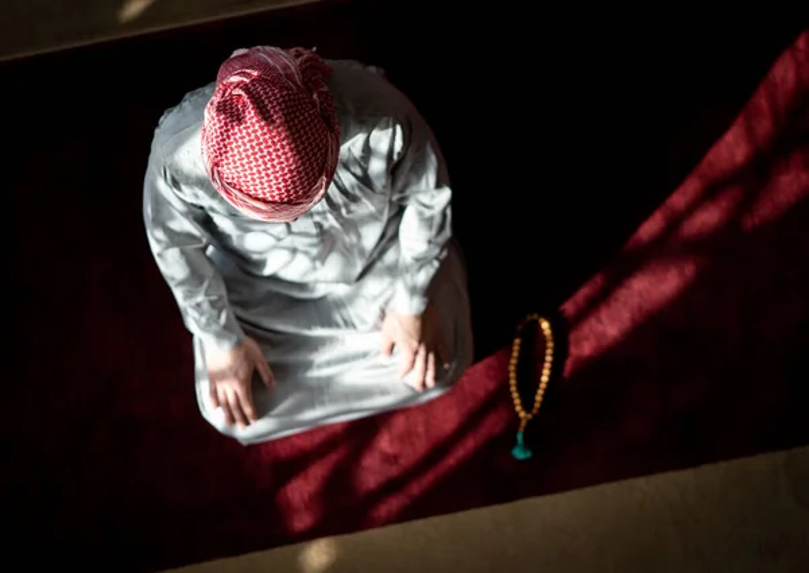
Query: Length of the bead string (longest side)? Reply in plain English.
Result: I'd put the bead string at 0.30 m.
Query: will need to grip the red and white keffiyeh, how wide is it
Reply in plain English.
Result: The red and white keffiyeh: about 0.19 m.
Query: In three-dimensional space, how far apart are the red and white keffiyeh at [271, 132] and the bead string at [540, 388]? Reply in plain English.
Result: About 1.10 m, straight-line.
Query: What's the distance from my viewpoint to the red and white keffiyeh? Reply in plain English.
Result: 1.76 m.
